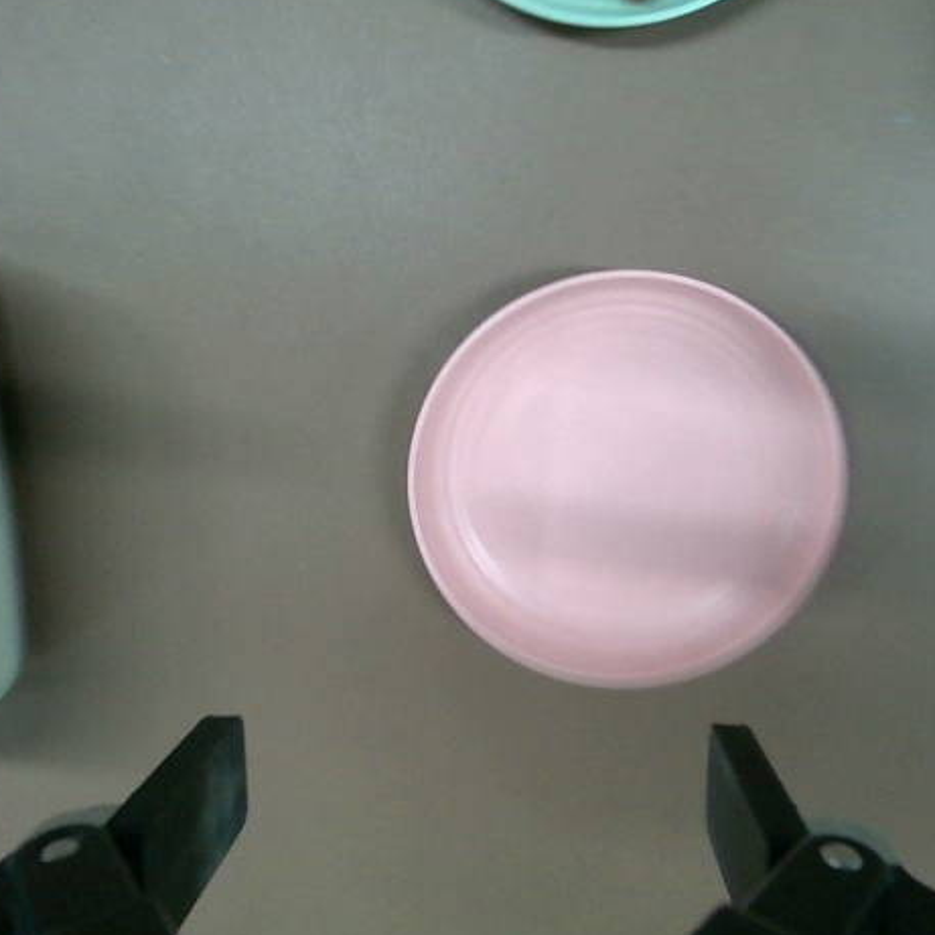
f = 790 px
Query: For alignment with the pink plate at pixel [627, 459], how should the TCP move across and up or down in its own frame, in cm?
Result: Right by 5.8 centimetres, then up by 4.8 centimetres
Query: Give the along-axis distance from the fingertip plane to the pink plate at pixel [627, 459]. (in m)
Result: Around 0.219 metres
